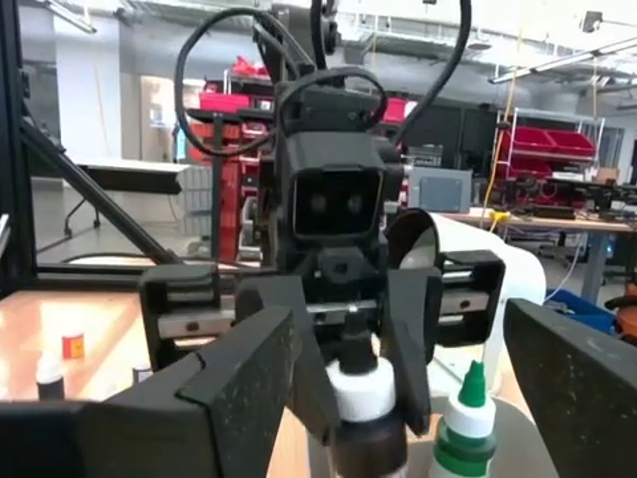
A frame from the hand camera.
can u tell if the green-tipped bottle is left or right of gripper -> right
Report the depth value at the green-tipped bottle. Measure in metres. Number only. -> 0.236
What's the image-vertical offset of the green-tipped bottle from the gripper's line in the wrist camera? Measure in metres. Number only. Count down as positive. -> 0.132
